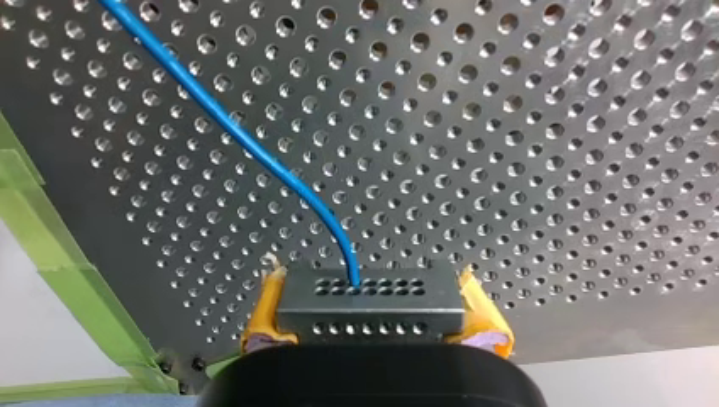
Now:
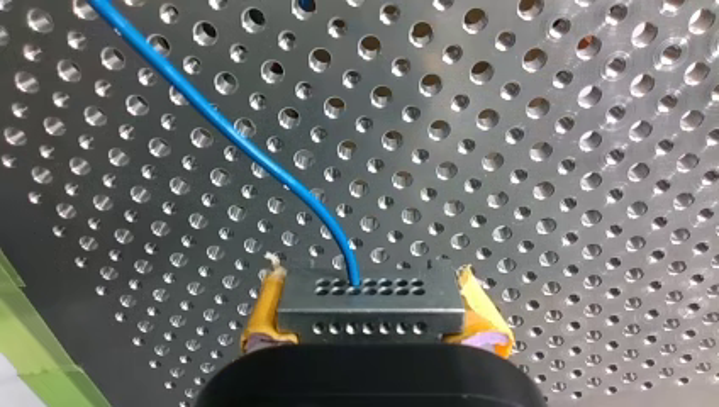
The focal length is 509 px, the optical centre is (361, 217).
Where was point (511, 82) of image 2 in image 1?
out of view
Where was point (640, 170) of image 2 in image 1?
[599, 86]
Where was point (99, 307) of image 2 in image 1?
[112, 207]
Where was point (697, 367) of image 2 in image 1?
[649, 278]
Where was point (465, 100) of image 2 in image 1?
[444, 15]
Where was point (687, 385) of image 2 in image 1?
[640, 295]
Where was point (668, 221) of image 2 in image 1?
[623, 135]
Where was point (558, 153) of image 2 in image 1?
[526, 67]
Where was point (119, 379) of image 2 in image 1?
[129, 277]
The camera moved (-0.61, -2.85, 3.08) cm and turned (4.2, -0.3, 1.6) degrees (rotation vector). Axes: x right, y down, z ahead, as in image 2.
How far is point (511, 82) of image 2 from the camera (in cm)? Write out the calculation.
Same point in image 1: out of view, so can't triangulate
Estimated depth ≈ 20.4 cm
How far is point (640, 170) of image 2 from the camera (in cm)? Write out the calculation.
Same point in image 1: (599, 86)
Lens distortion: small
With the camera's turn undone = (599, 86) rotated by (-4.2, 0.3, -1.6) degrees = (595, 118)
Shift in y = 118 - 170 = -52 px
Pixels from centre = 118 - 217 = -99 px
Depth = (focal length · move down - pixels from centre · move ahead) / shift = (509 · (-2.85) - (-99) · 3.08) / (-52) = (-1450.65 - (-304.92)) / (-52) = -1145.73 / (-52) = 22.0 cm
